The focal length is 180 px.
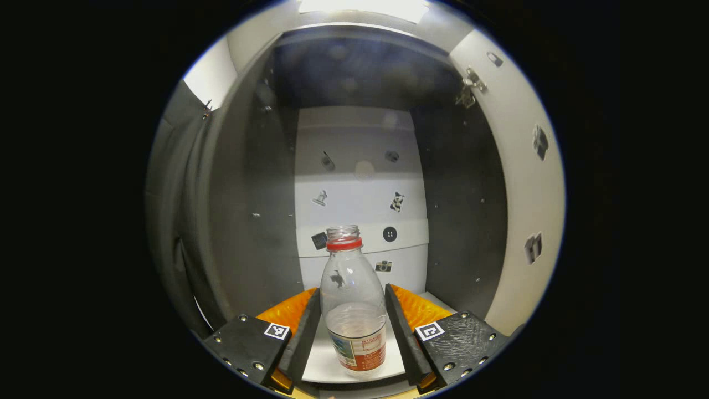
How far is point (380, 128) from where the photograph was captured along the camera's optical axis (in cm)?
39.4

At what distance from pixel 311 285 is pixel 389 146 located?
40.7 cm

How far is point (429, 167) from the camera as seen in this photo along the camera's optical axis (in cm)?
36.7

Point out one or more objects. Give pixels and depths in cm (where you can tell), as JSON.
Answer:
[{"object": "cabinet", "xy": [255, 183]}, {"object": "upright bottle", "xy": [354, 310], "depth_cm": 10.9}]

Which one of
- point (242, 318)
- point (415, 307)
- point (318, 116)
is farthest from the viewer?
point (318, 116)

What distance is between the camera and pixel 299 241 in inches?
13.50

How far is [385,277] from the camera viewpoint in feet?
1.217

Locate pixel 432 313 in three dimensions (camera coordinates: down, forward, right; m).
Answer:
(0.085, 0.087, 0.054)

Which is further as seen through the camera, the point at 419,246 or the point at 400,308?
the point at 419,246

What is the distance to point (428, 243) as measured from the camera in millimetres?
397

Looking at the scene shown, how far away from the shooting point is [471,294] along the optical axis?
8.64 inches

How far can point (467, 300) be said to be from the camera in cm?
22.7

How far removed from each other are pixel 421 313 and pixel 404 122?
462 millimetres

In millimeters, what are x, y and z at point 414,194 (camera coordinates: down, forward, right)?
(-22, 400, 146)

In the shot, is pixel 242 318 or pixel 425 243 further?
pixel 425 243

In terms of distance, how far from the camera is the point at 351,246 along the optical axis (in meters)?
0.123

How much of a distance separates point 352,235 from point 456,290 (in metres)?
0.308

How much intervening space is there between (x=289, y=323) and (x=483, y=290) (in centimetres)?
28.5
